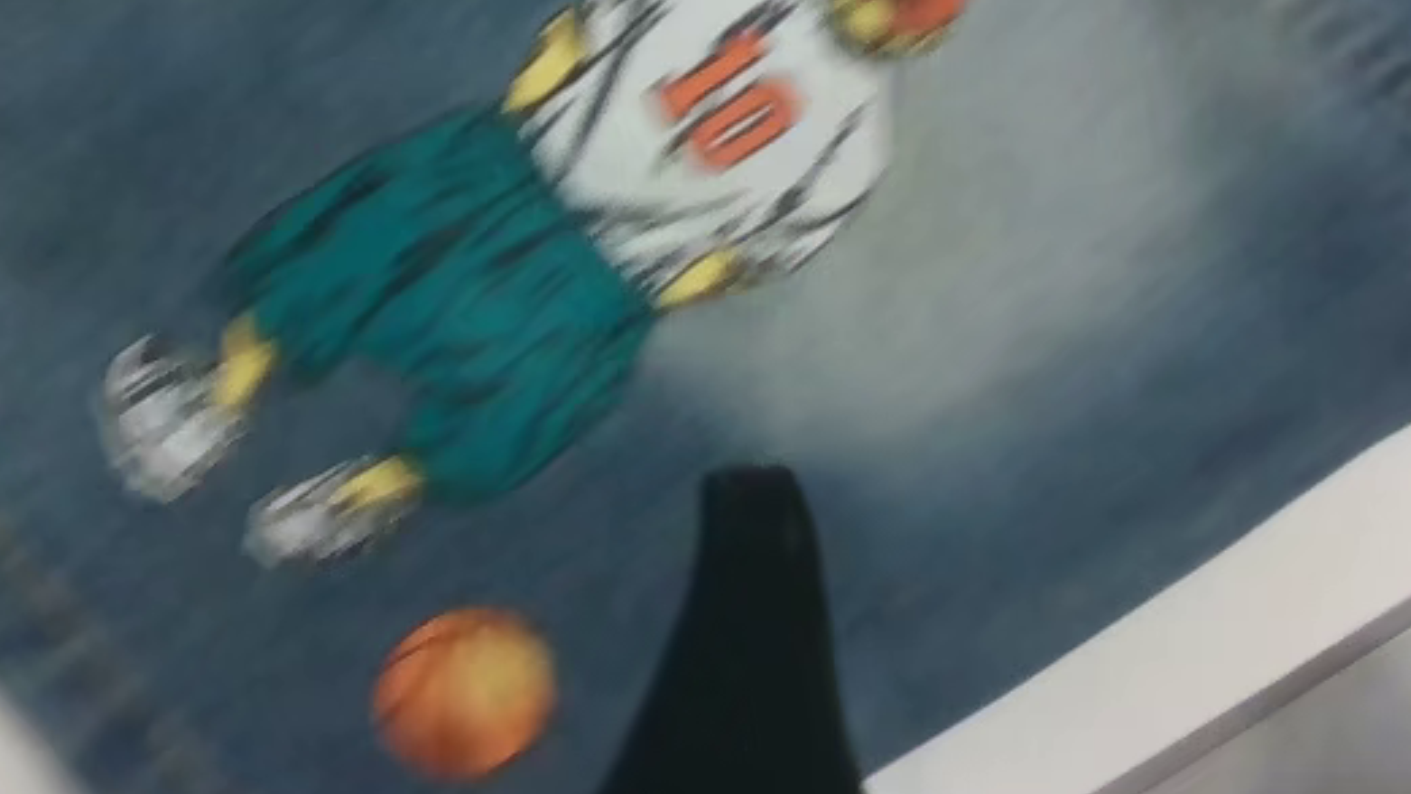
Q: Checking: how far is the orange ball from my camera right now? Give it in metres.
A: Approx. 0.278m
Q: How much is the width of the orange ball? Give it in metres.
A: Approx. 0.031m
